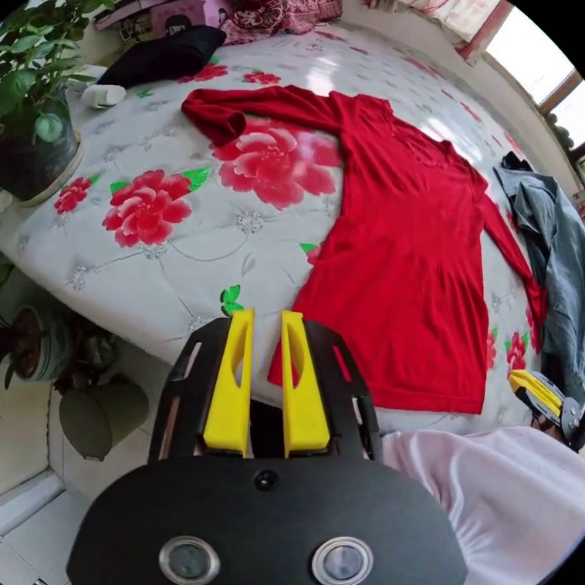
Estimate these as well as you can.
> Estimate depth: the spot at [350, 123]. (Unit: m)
~0.342 m
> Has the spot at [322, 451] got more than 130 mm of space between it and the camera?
no
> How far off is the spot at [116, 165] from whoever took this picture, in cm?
~25.2 cm
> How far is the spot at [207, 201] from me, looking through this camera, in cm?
~26.3 cm
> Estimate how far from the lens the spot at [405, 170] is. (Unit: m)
~0.345 m
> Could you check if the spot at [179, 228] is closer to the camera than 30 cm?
yes
